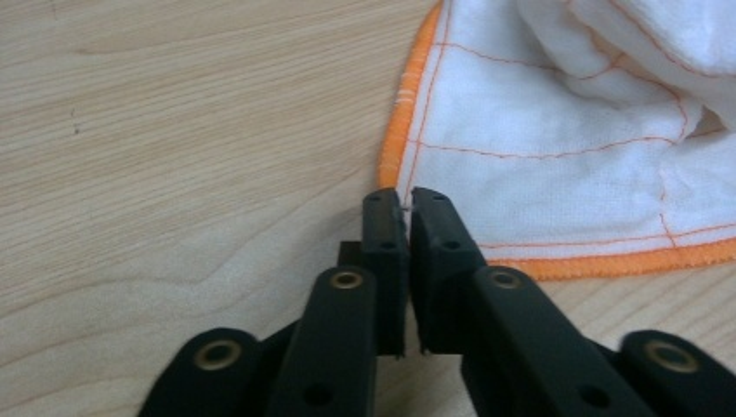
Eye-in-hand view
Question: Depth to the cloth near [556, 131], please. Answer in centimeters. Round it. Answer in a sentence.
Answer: In camera coordinates, the cloth near [556, 131] has a depth of 13 centimeters.

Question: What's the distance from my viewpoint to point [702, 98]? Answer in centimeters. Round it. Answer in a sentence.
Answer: From the lens, point [702, 98] is about 10 centimeters away.

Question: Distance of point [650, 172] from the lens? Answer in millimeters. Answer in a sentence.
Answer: From the viewpoint of this photo, point [650, 172] is 118 millimeters away.

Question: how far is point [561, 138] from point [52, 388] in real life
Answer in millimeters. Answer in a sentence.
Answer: The distance from point [52, 388] to point [561, 138] is 164 millimeters.

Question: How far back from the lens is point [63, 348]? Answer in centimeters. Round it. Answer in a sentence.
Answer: The depth of point [63, 348] is 10 centimeters.

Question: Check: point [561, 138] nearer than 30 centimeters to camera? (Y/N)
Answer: Y

